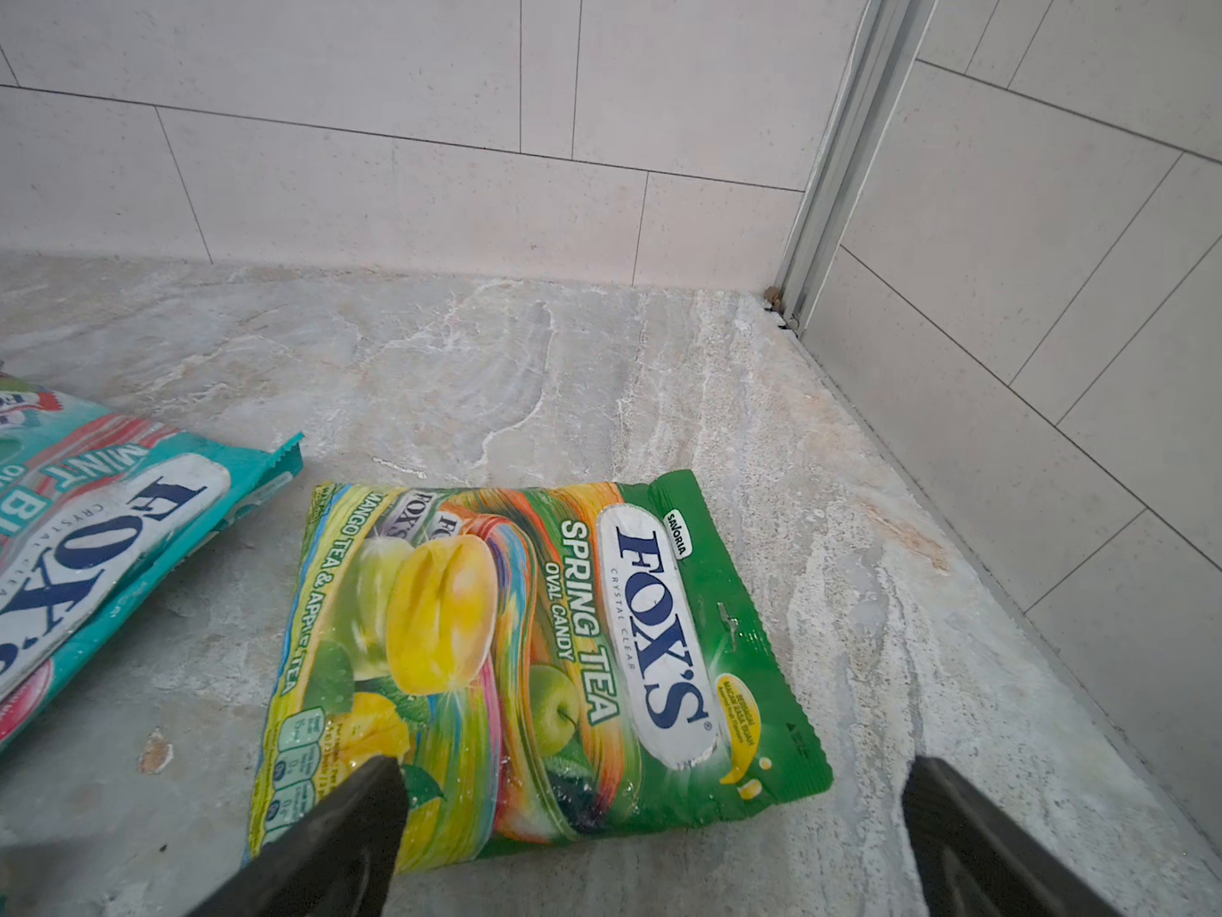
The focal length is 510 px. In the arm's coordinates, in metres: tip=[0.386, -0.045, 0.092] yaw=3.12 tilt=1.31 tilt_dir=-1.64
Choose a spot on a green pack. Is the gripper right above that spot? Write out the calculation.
Green pack: pixel (529, 659)
Going straight down, the gripper lands at: (597, 908)
Gap right in the picture ≈ -0.028 m
Gap up in the picture ≈ 0.052 m
Picture right, in the arm's axes = (cos(yaw), sin(yaw)) = (cos(3.12), sin(3.12)) = (-1.000, 0.022)
Picture up, in the arm's axes = (-sin(yaw), cos(yaw)) = (-0.022, -1.000)
Move = gap right · picture right + gap up · picture up = -0.028 · (-1.000, 0.022) + 0.052 · (-0.022, -1.000) = (0.027, -0.053) m
Goal = tip + move = (0.386, -0.045) + (0.027, -0.053) = (0.413, -0.098) m
Distance to move = √(0.027² + (-0.053)²) = 0.059 m
Lined up (within 0.02 m)? 0.059 ≥ 0.02, so no
